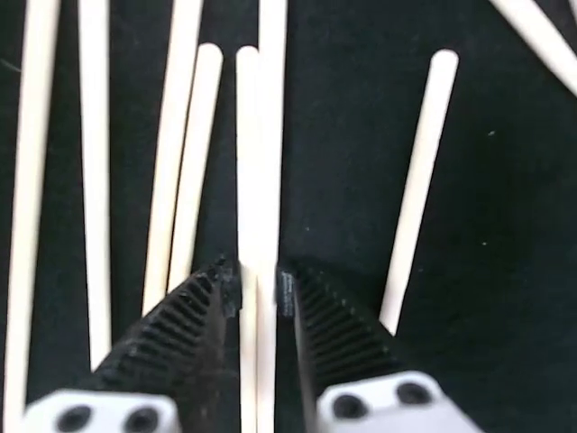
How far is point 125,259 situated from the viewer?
0.128 m

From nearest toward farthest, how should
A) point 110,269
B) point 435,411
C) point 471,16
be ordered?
point 435,411
point 471,16
point 110,269

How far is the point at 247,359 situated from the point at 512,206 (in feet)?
0.318

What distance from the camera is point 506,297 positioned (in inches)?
5.13

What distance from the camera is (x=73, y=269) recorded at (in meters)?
0.129

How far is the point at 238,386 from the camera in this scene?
0.481 ft

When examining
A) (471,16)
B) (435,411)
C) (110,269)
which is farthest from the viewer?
(110,269)

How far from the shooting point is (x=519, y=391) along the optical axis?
145 mm

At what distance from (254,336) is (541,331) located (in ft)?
0.311

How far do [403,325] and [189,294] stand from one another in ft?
0.235

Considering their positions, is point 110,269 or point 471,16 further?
point 110,269

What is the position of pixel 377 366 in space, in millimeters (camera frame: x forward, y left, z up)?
(88, -20, -33)

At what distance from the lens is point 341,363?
8.9 centimetres

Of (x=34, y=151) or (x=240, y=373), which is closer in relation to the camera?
(x=34, y=151)

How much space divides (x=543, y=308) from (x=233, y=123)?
0.113 m

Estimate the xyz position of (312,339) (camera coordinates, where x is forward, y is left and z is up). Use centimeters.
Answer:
(9.7, -0.7, -3.1)

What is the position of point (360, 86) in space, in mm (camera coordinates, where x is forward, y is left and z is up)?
(108, -20, 33)

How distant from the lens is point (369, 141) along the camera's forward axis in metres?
0.113

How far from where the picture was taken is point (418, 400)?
0.253 ft

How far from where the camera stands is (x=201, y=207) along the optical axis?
0.398 ft

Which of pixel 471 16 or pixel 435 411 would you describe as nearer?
pixel 435 411

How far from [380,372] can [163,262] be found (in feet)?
0.239

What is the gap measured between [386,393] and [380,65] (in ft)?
0.255
